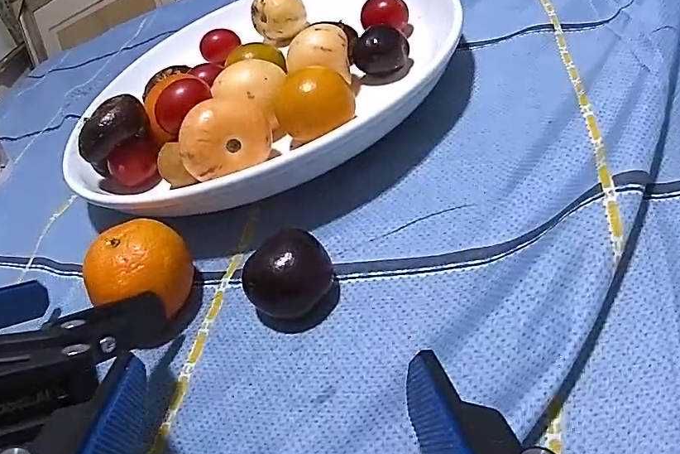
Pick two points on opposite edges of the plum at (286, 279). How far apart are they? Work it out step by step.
Real span ≈ 3.2 cm
Edges: (251, 304), (327, 252)
Span in the image = sqrt((327 - 251)^2 + (304 - 252)^2) = 92 px
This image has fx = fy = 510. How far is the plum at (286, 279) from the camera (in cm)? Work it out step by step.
Distance = focal length * real span / span in the image = 510 * 3.2 / 92 = 17.7 cm
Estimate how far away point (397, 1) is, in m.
0.279
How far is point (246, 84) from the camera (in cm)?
24.8
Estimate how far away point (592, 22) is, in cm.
24.1
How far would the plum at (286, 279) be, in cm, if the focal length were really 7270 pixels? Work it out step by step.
Distance = focal length * real span / span in the image = 7270 * 3.2 / 92 = 252.9 cm
